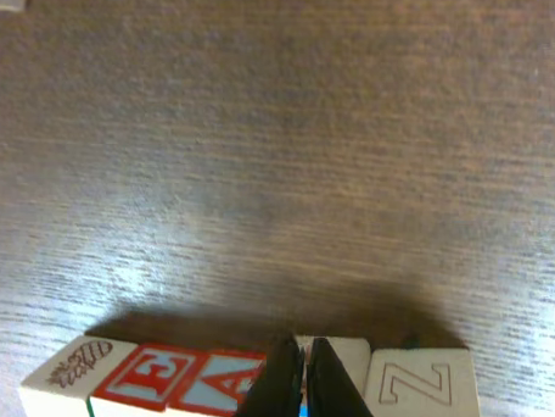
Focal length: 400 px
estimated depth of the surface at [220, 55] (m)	0.111
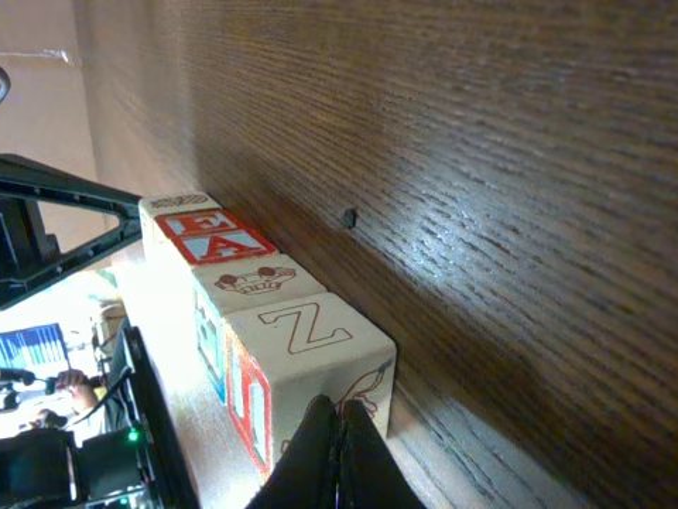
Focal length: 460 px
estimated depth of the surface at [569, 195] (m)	0.061
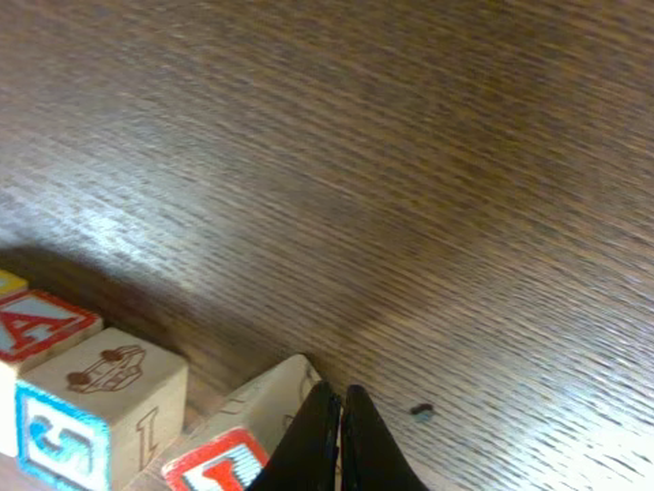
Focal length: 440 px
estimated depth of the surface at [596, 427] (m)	0.096
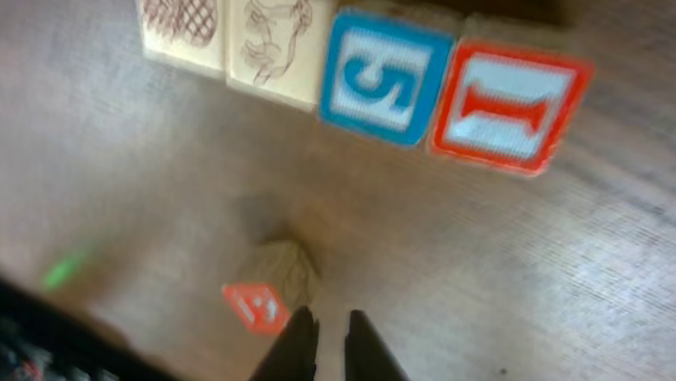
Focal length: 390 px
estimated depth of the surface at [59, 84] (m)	0.181
